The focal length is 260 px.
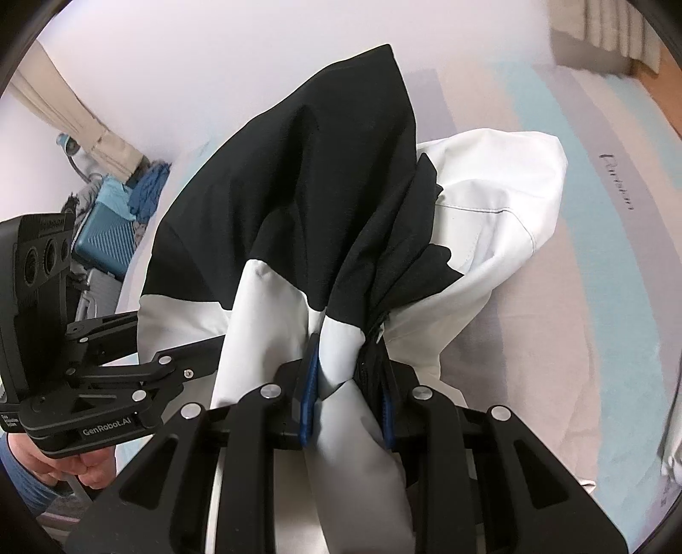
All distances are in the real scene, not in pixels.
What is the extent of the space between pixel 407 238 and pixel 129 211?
1245mm

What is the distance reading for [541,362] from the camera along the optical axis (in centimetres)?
28.1

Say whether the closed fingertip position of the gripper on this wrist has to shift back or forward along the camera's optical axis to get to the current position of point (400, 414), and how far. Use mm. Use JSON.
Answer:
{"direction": "back", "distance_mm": 56}

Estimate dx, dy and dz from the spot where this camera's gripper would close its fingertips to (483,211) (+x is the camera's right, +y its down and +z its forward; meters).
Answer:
(0.079, -0.076, 0.006)

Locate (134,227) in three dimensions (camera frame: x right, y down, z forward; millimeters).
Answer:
(-935, -230, 865)

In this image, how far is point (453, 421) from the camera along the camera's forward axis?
6.2 centimetres

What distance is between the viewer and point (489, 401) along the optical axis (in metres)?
0.292

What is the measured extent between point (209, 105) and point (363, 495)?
3.541ft

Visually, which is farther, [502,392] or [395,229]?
[502,392]

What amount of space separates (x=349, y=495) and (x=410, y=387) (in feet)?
0.141

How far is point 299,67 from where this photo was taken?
616 millimetres

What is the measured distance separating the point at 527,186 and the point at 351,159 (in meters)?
0.103

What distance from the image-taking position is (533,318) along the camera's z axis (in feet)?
1.016

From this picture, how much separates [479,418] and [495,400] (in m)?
0.300

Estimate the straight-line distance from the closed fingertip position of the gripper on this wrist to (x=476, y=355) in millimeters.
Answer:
276

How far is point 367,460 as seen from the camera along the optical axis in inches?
2.80

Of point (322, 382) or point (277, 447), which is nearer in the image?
point (277, 447)

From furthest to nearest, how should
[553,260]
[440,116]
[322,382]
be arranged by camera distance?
1. [440,116]
2. [553,260]
3. [322,382]

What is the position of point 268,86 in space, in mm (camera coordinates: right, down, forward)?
(-259, -644, 674)

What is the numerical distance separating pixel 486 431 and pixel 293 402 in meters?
0.062

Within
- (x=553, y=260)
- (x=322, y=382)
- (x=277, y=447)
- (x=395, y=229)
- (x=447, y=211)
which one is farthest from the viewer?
(x=553, y=260)

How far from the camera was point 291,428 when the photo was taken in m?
0.069

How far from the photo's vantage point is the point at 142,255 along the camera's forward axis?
2.671 ft

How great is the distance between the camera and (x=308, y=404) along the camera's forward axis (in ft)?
0.262

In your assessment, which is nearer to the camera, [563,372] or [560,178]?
[560,178]

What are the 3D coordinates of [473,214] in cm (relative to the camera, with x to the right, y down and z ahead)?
(7.5, -3.8, 13.9)

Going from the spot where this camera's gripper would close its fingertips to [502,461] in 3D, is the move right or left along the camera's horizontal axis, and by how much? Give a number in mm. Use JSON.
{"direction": "right", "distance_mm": 39}
